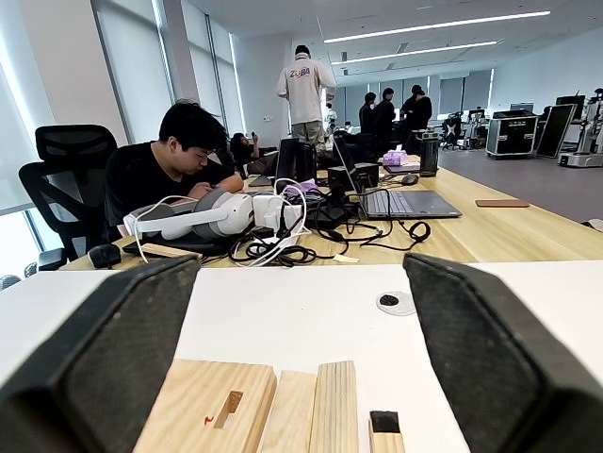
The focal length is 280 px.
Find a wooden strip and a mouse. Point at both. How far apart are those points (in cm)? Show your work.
Wooden strip: at (287, 429), depth ≈ 22.5 cm
Mouse: at (409, 179), depth ≈ 125.2 cm
Gap in the image plane ≈ 64.8 cm
Depth gap = 125.2 - 22.5 = 102.7 cm
Straight-line distance = √(gap in the image plane² + depth gap²) = √(64.8² + 102.7²) = 121.4 cm
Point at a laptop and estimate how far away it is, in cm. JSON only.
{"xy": [400, 208], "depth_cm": 84.1}
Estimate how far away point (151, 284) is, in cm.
7.3
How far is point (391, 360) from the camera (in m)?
0.310
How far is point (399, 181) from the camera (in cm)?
131.8
